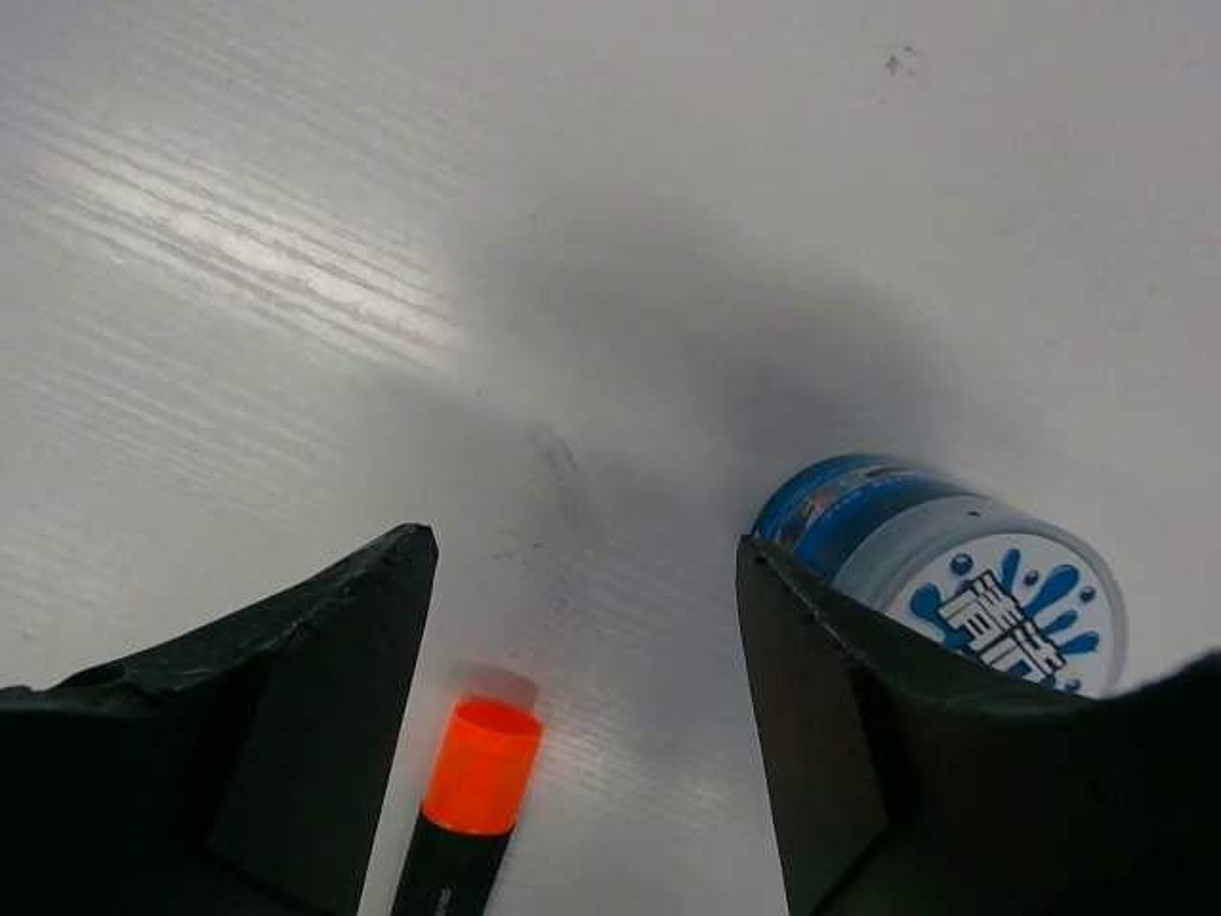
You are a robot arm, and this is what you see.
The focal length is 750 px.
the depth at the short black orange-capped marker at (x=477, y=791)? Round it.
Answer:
20cm
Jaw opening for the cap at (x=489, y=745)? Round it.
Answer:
3cm
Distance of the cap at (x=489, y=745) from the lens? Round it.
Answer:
20cm
